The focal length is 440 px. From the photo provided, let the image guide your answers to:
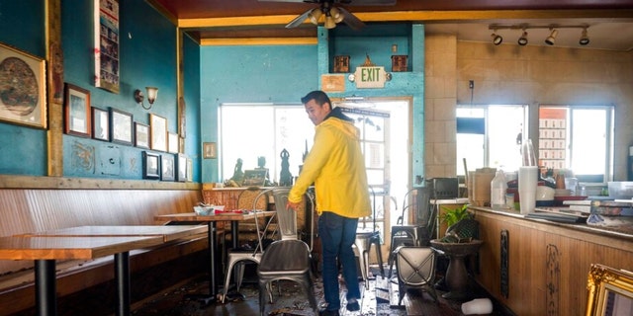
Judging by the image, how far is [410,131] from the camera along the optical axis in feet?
22.6

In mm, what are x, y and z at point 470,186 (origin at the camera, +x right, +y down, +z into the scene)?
(1591, 292, 4578)

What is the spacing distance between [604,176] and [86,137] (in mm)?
8242

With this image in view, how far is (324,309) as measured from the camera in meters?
3.33

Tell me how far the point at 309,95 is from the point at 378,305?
202 centimetres

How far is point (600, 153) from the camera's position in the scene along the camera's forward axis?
315 inches

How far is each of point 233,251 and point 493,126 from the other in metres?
5.70

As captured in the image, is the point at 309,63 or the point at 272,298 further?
the point at 309,63

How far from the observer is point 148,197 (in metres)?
5.00

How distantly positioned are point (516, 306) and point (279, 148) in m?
4.98

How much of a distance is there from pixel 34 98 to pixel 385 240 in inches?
197

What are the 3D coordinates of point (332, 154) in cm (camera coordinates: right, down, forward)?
(12, -3, 322)

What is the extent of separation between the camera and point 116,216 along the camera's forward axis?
13.8 ft

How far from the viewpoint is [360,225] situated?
7203mm

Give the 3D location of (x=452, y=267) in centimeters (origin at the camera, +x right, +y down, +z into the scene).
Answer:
(125, 100, 407)

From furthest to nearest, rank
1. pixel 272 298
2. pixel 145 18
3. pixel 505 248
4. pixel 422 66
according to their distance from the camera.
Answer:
pixel 422 66, pixel 145 18, pixel 272 298, pixel 505 248

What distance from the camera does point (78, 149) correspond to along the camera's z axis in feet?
13.2

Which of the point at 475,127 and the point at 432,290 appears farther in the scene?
the point at 475,127

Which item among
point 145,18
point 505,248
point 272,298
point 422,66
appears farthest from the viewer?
point 422,66

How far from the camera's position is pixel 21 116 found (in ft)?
10.9

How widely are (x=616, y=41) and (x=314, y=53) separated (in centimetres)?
517

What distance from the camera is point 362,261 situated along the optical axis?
484 centimetres

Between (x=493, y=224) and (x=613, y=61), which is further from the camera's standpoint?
(x=613, y=61)
